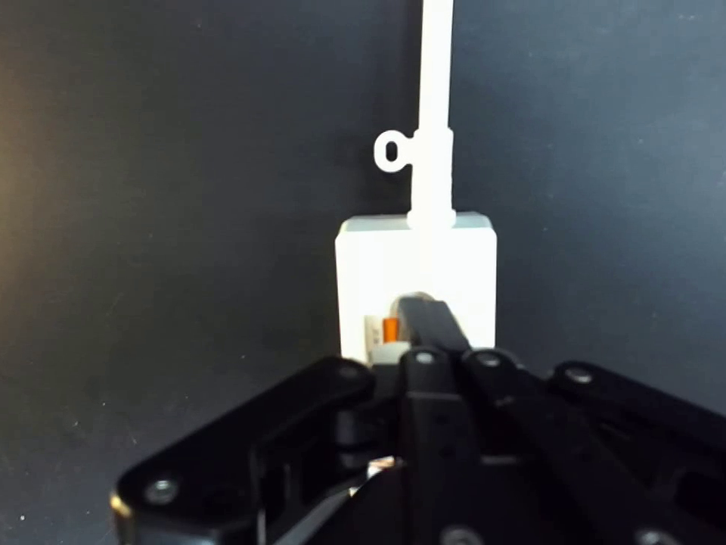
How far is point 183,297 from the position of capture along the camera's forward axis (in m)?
0.23

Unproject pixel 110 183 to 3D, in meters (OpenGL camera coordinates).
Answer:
(-0.101, 0.036, -0.216)

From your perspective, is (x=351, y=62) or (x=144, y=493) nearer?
(x=144, y=493)

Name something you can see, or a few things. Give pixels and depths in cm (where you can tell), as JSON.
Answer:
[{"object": "visible orange switch", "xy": [390, 329], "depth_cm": 17.1}, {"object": "extension cord", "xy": [418, 265]}]

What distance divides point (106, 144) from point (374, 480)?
0.18m

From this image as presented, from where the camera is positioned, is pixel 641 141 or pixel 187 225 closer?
pixel 641 141

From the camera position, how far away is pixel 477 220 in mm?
188

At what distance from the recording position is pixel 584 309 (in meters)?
0.21

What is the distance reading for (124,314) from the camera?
0.755 feet

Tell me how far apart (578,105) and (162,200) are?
0.16m

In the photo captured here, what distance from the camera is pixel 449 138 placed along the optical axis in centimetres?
18.4

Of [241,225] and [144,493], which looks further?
[241,225]

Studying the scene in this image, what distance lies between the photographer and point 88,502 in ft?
0.84

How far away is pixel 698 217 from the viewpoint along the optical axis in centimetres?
20.2

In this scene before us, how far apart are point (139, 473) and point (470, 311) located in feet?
0.39

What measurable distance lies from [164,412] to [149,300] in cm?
5.2

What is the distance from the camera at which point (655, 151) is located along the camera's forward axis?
0.20 m

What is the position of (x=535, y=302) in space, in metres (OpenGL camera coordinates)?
(0.064, -0.011, -0.214)
